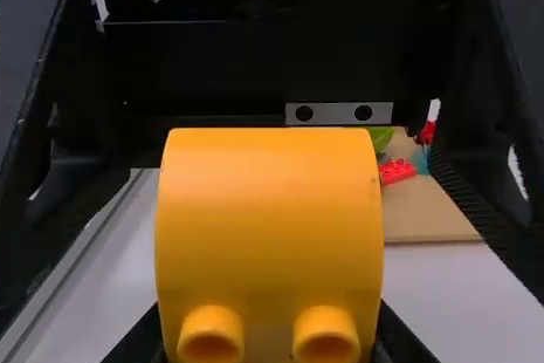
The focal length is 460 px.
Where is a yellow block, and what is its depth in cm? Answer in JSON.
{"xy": [269, 241], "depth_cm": 6.1}
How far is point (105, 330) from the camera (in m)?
0.429
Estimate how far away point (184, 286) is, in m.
0.062
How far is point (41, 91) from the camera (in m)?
0.089
